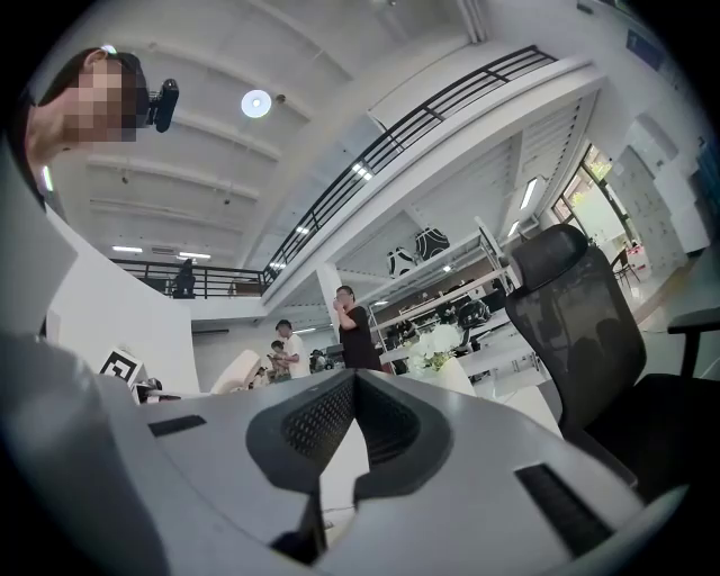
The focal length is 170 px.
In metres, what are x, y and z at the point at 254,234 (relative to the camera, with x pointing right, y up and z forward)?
(-3.437, 1.699, 4.984)

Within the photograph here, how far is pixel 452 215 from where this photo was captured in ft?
9.203

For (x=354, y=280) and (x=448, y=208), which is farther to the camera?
(x=354, y=280)

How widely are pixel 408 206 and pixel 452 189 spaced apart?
2.786 feet

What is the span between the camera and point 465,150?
4.256ft

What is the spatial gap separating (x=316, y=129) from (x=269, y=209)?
2493 millimetres

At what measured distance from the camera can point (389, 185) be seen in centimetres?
185.2

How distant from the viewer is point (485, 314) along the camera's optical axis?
1.428 metres

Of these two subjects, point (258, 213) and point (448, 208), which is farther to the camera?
point (258, 213)

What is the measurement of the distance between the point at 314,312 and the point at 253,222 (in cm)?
371.7

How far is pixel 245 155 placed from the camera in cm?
348.4

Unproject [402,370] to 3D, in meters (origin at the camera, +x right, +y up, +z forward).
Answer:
(0.748, -1.465, 2.706)

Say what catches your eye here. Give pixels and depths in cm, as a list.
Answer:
- handset (240, 369): 21.0 cm

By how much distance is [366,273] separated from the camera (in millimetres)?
4271

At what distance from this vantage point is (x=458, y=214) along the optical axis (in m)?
2.819

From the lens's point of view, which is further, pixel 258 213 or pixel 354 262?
pixel 258 213

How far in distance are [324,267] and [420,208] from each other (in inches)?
68.59

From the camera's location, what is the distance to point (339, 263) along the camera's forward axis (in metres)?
3.388
